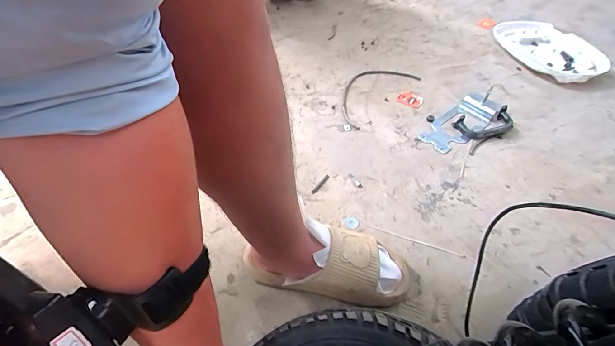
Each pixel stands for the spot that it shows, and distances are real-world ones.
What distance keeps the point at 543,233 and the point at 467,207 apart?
0.148 m

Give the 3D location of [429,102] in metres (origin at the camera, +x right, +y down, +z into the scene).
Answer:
(0.346, -0.200, 0.938)

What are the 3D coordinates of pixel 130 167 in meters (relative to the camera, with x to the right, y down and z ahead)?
(-0.102, -0.003, 0.190)

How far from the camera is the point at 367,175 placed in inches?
29.75

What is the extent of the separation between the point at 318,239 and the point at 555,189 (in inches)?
24.02

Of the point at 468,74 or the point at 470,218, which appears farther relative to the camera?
the point at 468,74

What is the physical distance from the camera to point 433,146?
0.826 m

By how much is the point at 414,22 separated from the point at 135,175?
4.248 feet

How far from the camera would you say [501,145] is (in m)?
0.845

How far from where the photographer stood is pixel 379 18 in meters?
1.269

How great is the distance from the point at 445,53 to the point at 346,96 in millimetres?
399

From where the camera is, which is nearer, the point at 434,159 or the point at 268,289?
the point at 268,289

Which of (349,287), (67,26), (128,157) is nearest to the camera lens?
(67,26)

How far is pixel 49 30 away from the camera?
14.0cm

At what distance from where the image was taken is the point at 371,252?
22.04 inches

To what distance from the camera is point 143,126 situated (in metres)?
0.189

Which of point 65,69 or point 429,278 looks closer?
point 65,69

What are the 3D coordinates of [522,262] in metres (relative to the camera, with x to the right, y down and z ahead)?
(0.395, 0.165, 0.610)

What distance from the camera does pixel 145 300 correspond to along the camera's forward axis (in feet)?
0.703

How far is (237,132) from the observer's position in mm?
314

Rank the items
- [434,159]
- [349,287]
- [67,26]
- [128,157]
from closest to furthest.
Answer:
[67,26] < [128,157] < [349,287] < [434,159]

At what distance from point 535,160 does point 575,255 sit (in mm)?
263

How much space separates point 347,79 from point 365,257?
618 mm
